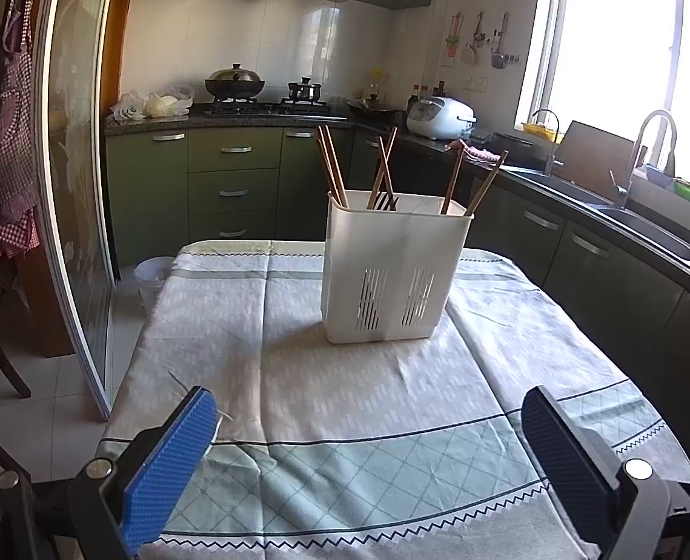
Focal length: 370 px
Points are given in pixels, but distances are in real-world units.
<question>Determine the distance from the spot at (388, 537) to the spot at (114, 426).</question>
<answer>0.243 m</answer>
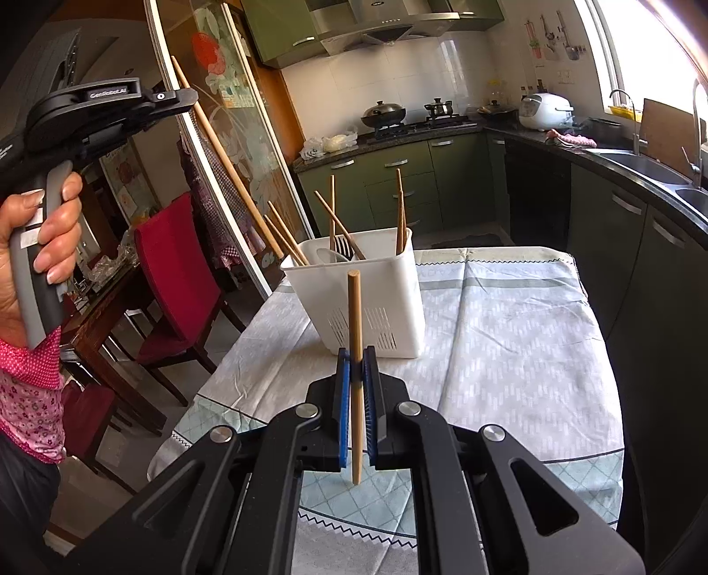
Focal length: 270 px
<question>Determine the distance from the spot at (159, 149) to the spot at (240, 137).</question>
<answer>1.834 m</answer>
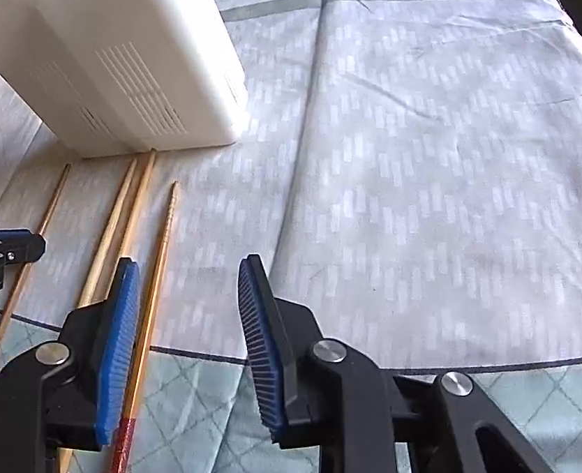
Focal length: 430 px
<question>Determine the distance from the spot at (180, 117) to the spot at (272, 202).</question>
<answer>0.074 m</answer>
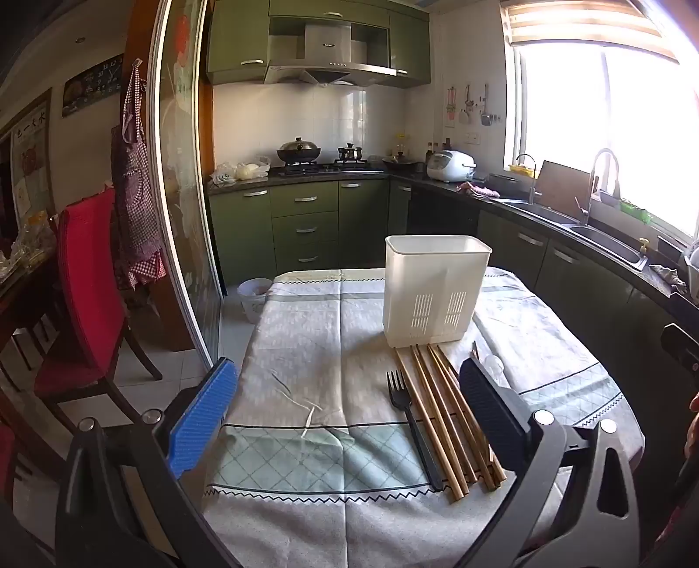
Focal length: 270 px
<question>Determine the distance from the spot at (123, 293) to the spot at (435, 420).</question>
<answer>2.123 m</answer>
